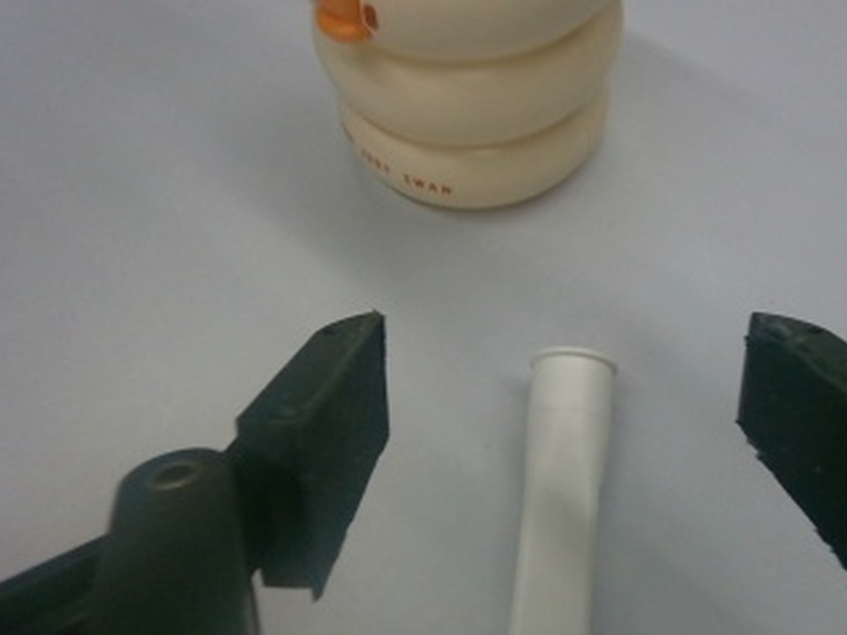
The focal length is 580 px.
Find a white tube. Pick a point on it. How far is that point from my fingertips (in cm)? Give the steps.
Where the fingertips would meet: pixel (557, 360), depth ≈ 11.2 cm
White tube: pixel (573, 371), depth ≈ 15.9 cm
Ahead = object depth - fingertip depth = 15.9 - 11.2 = 4.7 cm
Right of the fingertips ≈ 0.8 cm
Down from the fingertips ≈ 0.7 cm
Distance = √(ahead² + right² + down²) = √(4.7² + 0.8² + 0.7²) = 4.8 cm
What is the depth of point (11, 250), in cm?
20.9
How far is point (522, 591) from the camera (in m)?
0.140
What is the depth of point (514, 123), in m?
0.173
